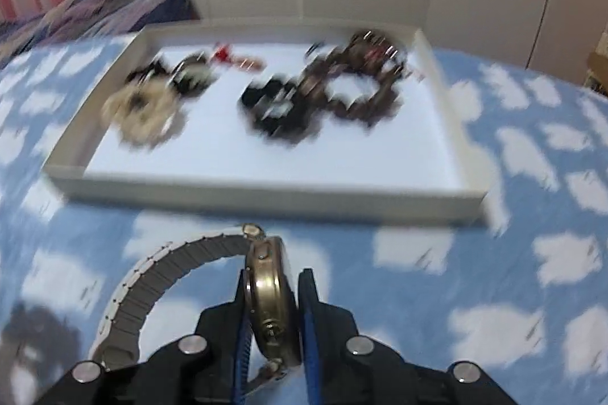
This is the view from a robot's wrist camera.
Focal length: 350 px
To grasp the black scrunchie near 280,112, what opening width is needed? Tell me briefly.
Best guess: 0.047 metres.
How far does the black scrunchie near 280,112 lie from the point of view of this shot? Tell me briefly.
The depth is 0.294 metres.
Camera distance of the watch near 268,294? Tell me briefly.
0.093 metres.
